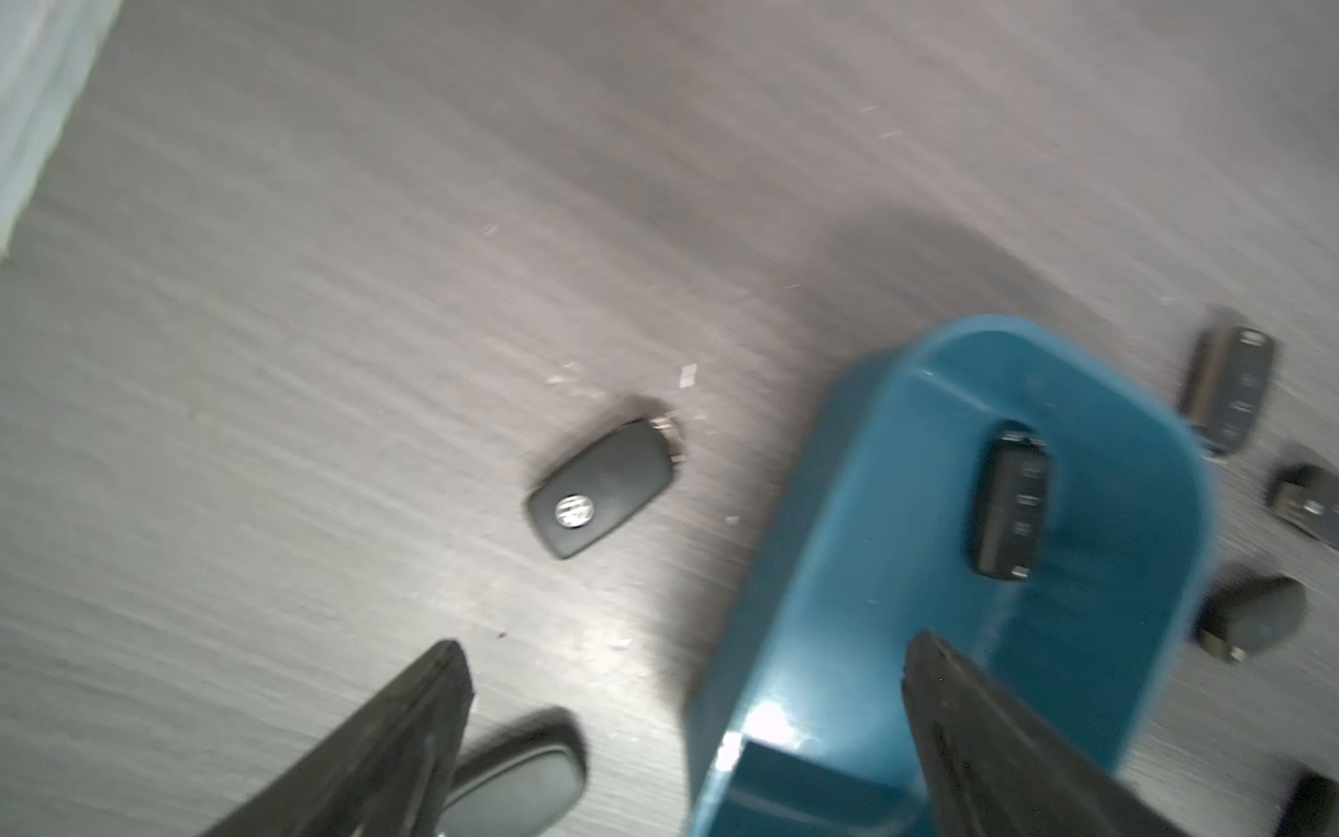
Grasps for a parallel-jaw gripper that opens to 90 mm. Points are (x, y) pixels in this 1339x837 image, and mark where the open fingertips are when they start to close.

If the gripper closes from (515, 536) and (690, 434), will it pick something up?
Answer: Yes

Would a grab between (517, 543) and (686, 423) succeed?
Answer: Yes

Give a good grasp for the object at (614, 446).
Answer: [[568, 426], [639, 536]]

